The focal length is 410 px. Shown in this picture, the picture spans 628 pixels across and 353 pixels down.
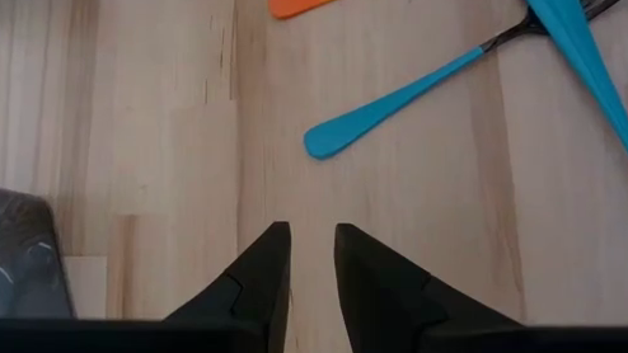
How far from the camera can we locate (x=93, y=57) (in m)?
0.279

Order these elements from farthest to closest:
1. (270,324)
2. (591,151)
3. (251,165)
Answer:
1. (251,165)
2. (591,151)
3. (270,324)

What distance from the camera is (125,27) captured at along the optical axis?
0.901ft

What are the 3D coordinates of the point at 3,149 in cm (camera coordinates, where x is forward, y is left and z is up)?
(29.3, 23.7, 2.1)

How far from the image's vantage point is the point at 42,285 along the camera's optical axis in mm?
239

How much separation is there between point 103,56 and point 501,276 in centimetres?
27.8

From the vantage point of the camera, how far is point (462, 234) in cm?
19.7

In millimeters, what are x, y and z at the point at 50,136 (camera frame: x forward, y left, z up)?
(281, 190, 29)

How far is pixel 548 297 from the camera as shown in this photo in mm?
184

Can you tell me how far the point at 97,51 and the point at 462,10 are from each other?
0.237m

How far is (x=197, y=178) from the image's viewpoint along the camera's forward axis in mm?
241

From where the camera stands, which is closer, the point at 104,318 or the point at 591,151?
the point at 591,151

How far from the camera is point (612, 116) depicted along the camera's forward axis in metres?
0.181

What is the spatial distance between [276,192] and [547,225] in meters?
0.129

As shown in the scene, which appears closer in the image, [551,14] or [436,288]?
[436,288]

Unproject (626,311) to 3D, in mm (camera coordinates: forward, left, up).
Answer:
(176, -126, -55)

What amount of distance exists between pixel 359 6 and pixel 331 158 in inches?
3.34

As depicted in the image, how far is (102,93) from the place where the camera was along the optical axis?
0.893ft

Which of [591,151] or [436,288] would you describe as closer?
[436,288]

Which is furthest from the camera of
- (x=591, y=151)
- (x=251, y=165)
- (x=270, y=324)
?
(x=251, y=165)

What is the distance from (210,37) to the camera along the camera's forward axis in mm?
252

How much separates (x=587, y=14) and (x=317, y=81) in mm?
127
